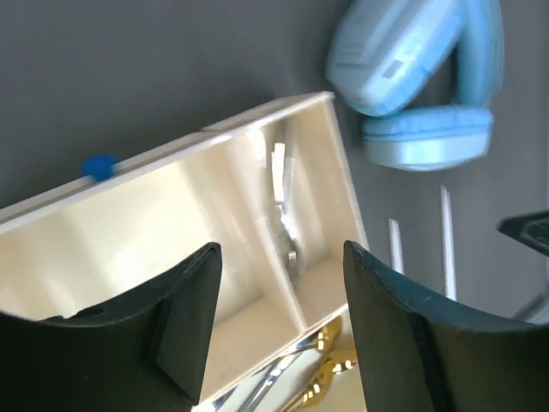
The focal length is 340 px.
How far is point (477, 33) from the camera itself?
33.6 cm

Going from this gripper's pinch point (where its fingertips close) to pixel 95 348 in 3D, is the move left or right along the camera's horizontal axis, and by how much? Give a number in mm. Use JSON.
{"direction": "left", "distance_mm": 29}

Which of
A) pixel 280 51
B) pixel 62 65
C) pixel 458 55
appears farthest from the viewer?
pixel 458 55

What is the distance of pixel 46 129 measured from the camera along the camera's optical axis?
0.220 metres

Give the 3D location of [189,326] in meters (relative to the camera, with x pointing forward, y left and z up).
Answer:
(0.099, 0.027, -0.036)

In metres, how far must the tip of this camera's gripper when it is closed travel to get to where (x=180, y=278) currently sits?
0.058

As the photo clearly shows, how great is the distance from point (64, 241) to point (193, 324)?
0.182m

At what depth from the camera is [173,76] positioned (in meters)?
0.248

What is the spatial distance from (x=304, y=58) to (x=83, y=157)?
194mm

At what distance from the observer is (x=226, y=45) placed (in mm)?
261

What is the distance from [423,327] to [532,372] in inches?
0.93

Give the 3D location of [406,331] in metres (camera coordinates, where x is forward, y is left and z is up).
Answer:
(0.072, -0.028, -0.027)

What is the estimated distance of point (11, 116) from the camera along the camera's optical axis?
0.211m

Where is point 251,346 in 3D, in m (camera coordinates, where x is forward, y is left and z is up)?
(0.276, 0.022, -0.115)

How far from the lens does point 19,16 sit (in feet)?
0.666

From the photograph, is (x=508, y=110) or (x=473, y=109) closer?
(x=473, y=109)

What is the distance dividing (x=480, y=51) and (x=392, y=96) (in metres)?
0.174

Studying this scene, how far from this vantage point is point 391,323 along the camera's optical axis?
0.082 m

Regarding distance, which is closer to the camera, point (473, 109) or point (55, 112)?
point (55, 112)

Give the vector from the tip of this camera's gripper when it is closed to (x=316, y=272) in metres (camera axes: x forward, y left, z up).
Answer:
(0.178, -0.035, -0.045)

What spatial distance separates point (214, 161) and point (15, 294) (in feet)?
0.549

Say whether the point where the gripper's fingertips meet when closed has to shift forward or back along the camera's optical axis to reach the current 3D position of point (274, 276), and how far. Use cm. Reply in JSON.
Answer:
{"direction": "forward", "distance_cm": 11.5}

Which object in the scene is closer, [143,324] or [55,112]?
[143,324]

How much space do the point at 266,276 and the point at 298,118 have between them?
0.446 feet

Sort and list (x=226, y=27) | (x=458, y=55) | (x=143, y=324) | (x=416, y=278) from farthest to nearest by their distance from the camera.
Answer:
(x=416, y=278), (x=458, y=55), (x=226, y=27), (x=143, y=324)

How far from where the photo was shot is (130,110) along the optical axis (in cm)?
24.0

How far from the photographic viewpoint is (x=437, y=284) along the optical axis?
44.4 centimetres
